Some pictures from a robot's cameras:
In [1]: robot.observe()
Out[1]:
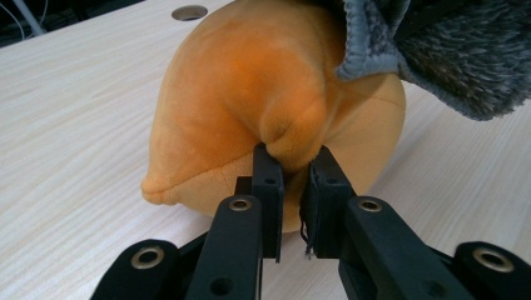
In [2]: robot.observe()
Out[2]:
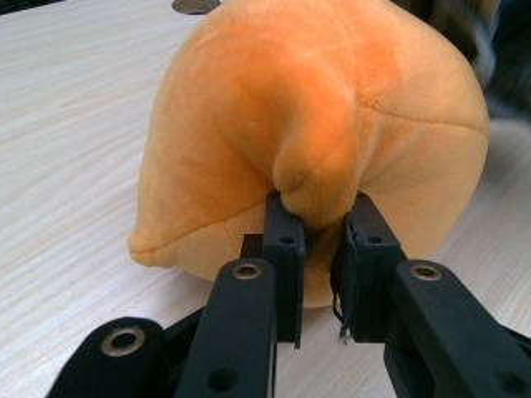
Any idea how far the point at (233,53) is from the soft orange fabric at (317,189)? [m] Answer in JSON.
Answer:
{"estimate_m": 0.042}
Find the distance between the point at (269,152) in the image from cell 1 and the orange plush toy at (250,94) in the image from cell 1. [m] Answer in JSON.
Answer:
{"estimate_m": 0.022}
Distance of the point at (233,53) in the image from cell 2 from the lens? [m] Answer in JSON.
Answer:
{"estimate_m": 0.095}
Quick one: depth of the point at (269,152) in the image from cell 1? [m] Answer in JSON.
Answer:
{"estimate_m": 0.096}
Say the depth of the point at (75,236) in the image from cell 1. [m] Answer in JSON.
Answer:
{"estimate_m": 0.169}
